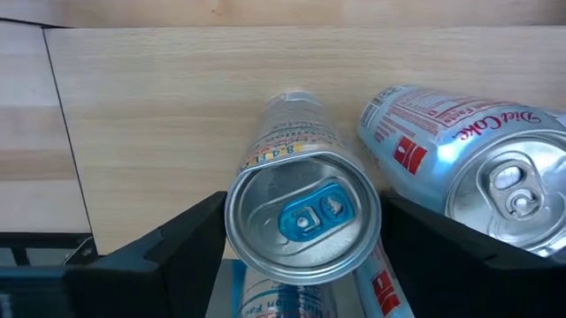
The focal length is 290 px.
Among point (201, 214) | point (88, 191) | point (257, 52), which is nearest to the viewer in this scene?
point (201, 214)

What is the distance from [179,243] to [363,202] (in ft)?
0.194

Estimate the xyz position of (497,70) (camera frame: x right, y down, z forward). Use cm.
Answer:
(15.9, -6.6, 21.0)

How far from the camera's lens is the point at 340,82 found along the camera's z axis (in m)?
0.214

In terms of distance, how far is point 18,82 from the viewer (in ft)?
0.873

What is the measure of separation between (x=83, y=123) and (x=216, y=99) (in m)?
0.111

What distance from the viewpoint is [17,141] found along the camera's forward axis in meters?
0.287

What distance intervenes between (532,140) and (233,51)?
0.178 meters

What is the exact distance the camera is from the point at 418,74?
21.2cm

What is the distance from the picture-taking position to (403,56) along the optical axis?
0.683 ft

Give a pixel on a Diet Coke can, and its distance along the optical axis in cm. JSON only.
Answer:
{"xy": [478, 168], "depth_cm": 10.2}

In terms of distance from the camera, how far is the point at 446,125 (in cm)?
11.4

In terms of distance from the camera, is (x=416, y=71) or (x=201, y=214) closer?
(x=201, y=214)

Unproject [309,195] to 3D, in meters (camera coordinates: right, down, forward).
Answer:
(0.010, 0.012, 0.095)

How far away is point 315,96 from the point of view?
0.217 metres

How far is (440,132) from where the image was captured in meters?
0.114

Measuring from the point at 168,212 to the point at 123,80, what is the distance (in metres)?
0.114

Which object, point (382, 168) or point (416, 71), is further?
point (416, 71)
